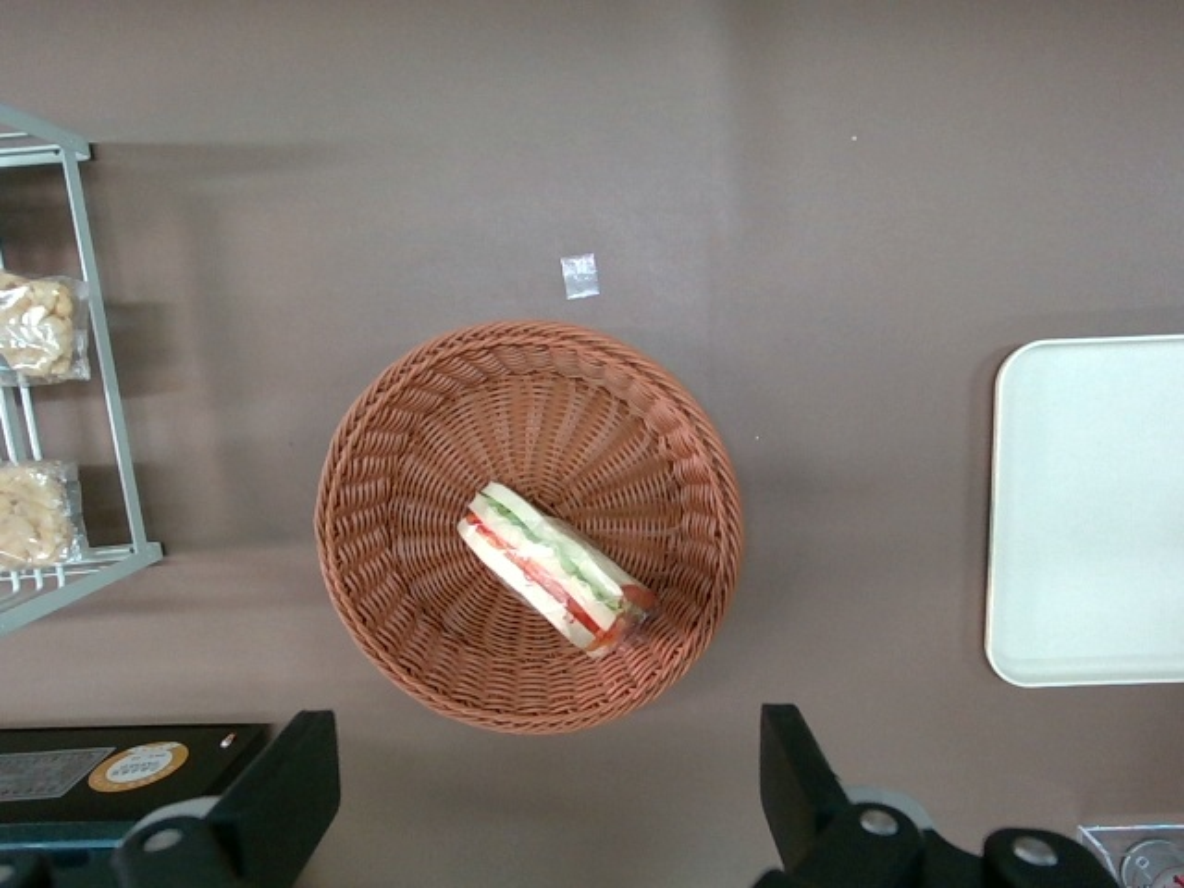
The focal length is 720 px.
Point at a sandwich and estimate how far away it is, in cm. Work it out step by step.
Location: (550, 567)
Endpoints: (469, 506), (627, 630)
Apparent size = √((627 − 469)² + (630 − 506)²) = 201 px
Actual size ≈ 13.9 cm
Distance = focal length × actual size ÷ apparent size = 720 × 13.9 ÷ 201 = 49.8 cm
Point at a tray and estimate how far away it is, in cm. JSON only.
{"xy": [1090, 518], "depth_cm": 53.6}
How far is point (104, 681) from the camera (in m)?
0.583
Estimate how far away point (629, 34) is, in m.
0.502
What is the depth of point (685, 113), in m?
0.508
